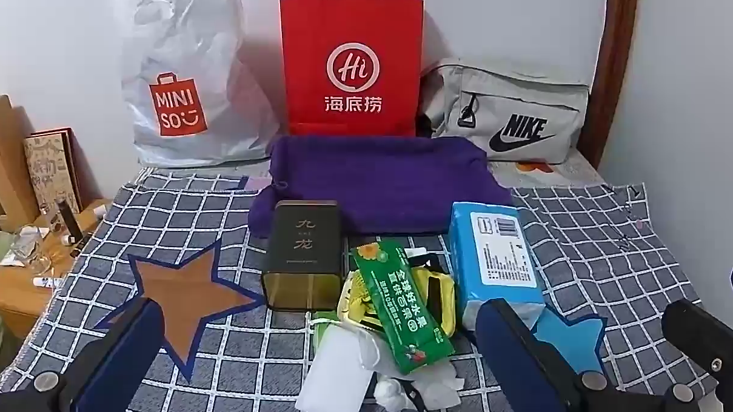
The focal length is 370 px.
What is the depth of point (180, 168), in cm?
61.4
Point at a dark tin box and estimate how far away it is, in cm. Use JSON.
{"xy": [303, 253], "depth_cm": 37.7}
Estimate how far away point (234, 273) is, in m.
0.424
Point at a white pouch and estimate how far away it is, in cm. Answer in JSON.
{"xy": [336, 371], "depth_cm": 29.5}
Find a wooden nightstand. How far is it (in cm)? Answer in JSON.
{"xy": [24, 289], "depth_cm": 58.6}
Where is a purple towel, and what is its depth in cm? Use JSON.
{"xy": [382, 186], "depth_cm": 57.5}
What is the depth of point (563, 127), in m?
0.601
